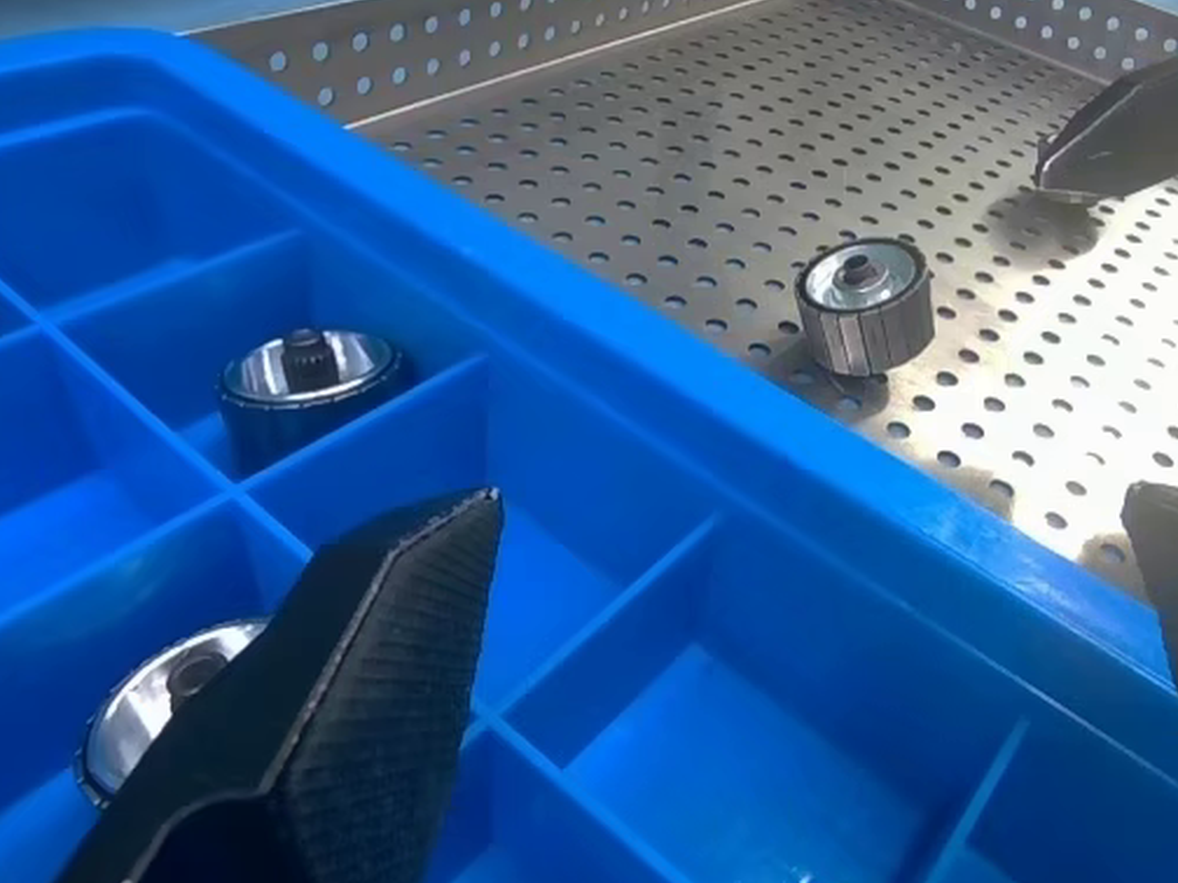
With col = int(2 * x / width), which index would the metal roller at (865, 293) get, column 0 or column 1?
column 1
A crop window starts centred on the image; to bring it closer to the metal roller at (865, 293), should it slide right or left?
right
